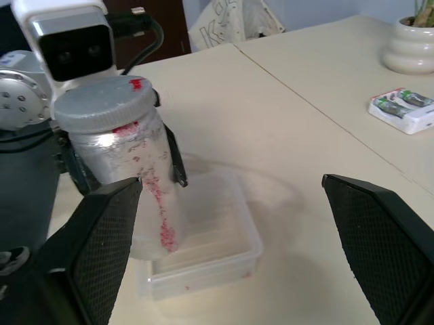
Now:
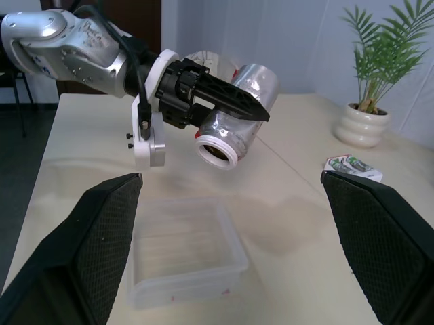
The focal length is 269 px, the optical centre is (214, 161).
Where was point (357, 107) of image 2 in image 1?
[412, 22]
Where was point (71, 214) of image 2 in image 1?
on the gripper
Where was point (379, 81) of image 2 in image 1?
out of view
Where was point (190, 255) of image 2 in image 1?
[206, 238]
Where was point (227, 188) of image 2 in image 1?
[248, 155]
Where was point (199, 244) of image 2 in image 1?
[215, 225]
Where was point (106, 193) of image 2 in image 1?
on the gripper
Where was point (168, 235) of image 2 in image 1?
[184, 218]
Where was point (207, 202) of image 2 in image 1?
[224, 176]
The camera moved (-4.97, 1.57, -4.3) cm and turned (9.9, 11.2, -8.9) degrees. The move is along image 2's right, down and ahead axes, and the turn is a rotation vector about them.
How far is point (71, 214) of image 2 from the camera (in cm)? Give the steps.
Match in image 1: it moves with the camera, so can't triangulate
Depth ≈ 6.6 cm
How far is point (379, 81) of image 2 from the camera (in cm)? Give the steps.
Match in image 1: out of view, so can't triangulate
Depth ≈ 59.6 cm
